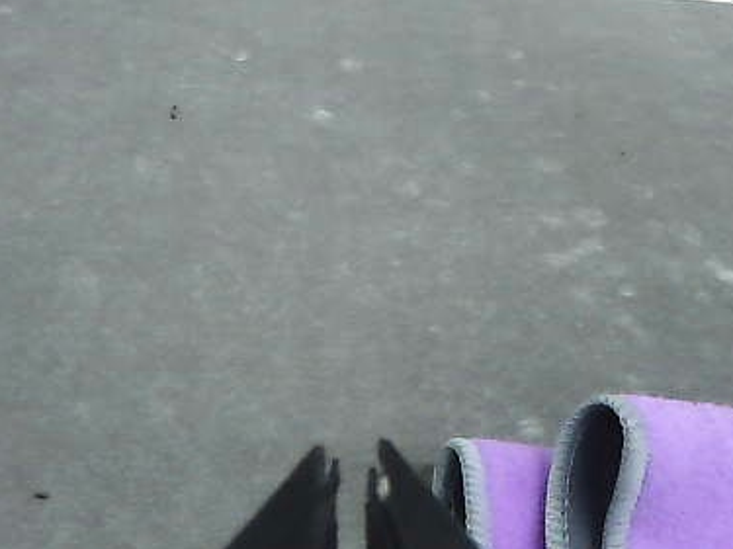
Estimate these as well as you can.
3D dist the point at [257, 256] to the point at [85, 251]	0.067 metres.
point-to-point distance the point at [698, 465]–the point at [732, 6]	0.604 metres.
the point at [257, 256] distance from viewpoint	0.360 metres.
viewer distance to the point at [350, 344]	0.322 metres.
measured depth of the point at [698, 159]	0.485 metres.
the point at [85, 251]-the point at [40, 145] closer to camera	The point at [85, 251].
